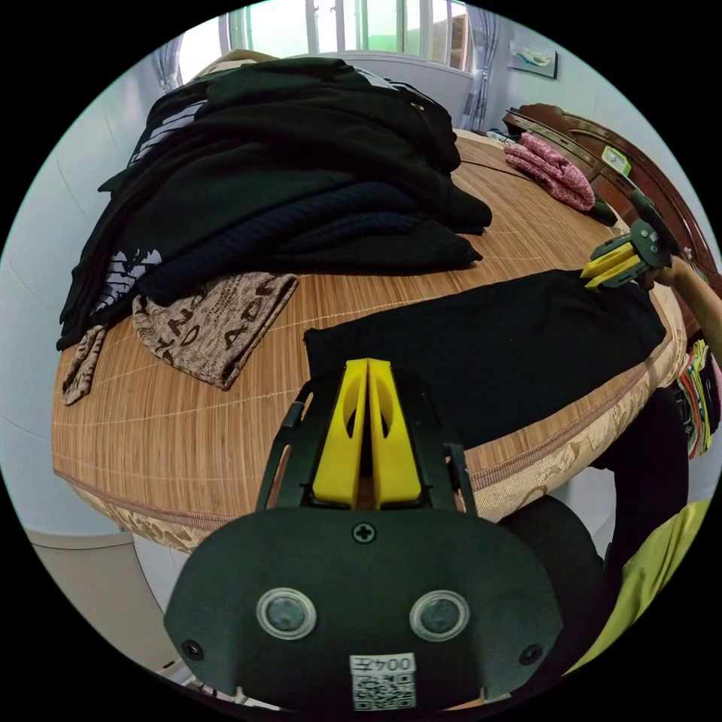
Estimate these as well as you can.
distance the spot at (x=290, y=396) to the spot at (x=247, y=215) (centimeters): 21.4
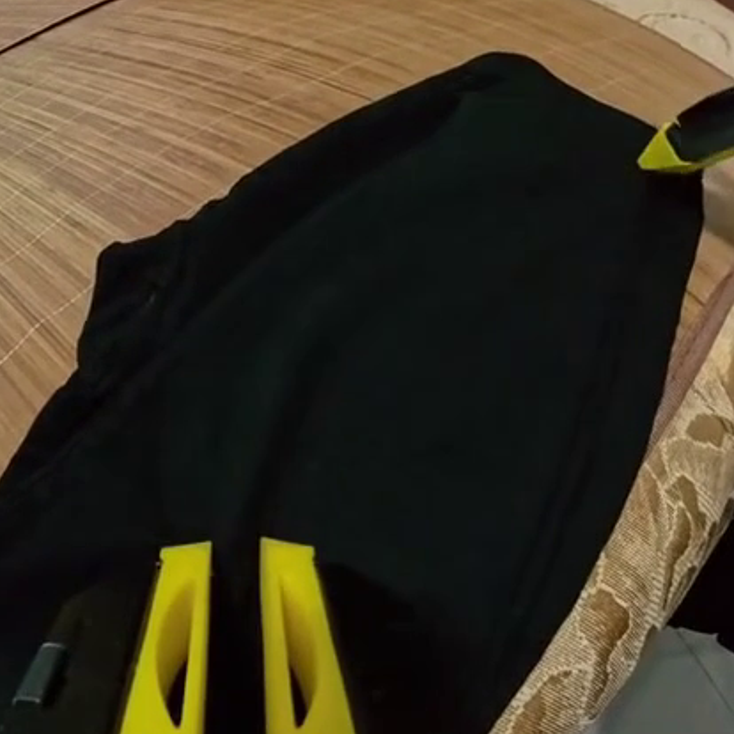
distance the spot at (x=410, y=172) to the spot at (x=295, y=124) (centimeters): 11.0
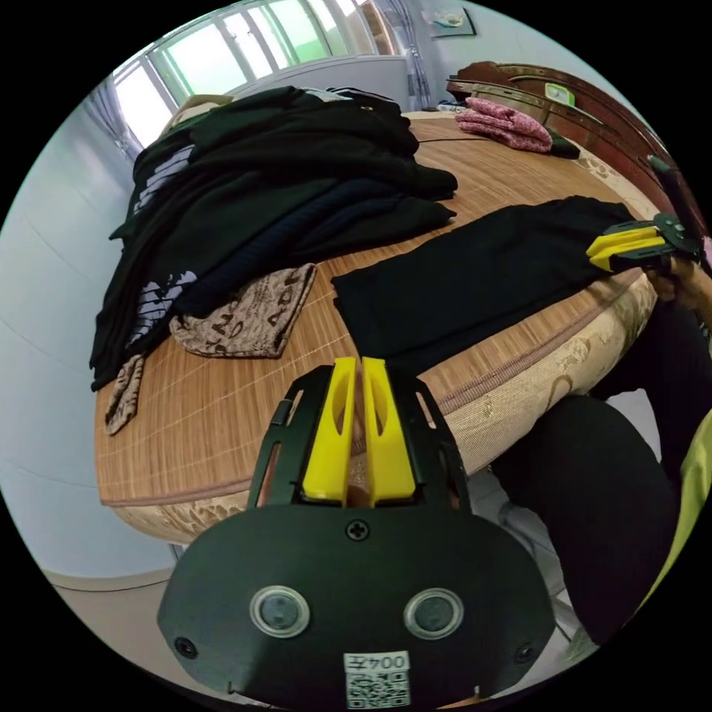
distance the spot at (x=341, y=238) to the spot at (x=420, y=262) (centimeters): 12.2
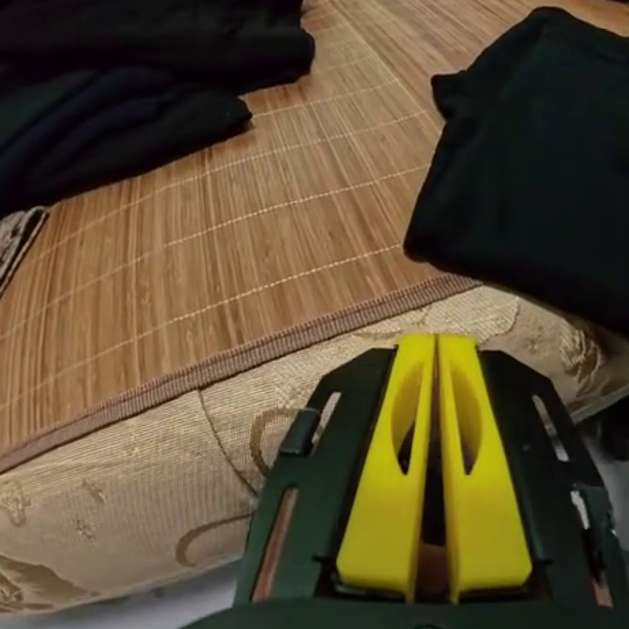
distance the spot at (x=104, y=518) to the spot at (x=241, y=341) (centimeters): 16.8
